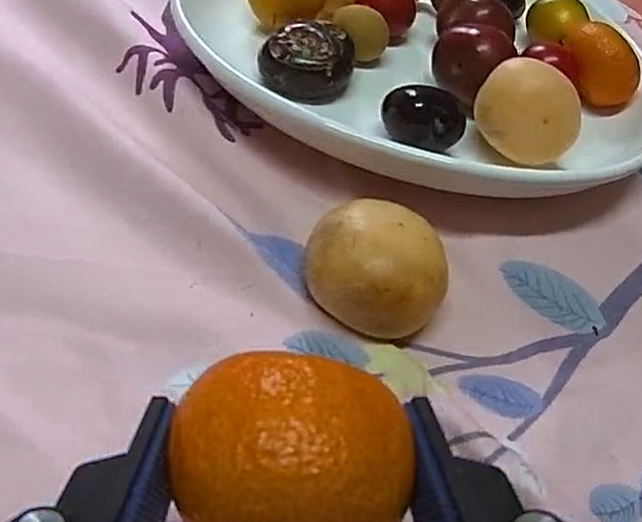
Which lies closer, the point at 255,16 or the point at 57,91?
the point at 57,91

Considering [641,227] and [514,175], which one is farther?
[641,227]

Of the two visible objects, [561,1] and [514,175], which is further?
[561,1]

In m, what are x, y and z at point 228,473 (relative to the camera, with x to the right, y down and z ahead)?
(-0.015, 0.035, 0.094)

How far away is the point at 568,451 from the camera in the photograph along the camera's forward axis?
0.572 feet

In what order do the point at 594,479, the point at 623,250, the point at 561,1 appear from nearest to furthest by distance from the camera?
the point at 594,479
the point at 623,250
the point at 561,1

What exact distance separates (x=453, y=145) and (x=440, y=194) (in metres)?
0.020

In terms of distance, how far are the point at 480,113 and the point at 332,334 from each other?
113mm

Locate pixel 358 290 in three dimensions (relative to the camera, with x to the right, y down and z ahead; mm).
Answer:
(11, 8, 176)

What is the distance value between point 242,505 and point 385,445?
27mm

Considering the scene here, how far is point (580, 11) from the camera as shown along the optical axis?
0.998ft

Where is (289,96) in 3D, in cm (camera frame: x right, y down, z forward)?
(-1.3, -7.0, 25.3)

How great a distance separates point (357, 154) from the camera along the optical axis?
211 mm

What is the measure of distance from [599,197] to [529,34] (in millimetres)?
120

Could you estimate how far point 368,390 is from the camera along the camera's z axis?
0.355 feet

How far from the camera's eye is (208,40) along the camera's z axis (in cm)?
25.5

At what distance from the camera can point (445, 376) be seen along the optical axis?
0.617 ft

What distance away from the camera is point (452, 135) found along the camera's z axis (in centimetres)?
23.3

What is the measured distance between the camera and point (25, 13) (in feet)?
0.952

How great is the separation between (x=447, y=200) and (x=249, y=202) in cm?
7.8

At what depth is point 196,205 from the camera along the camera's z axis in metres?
0.210

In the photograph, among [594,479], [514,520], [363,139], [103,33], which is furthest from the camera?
[103,33]

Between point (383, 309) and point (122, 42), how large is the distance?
0.188 meters
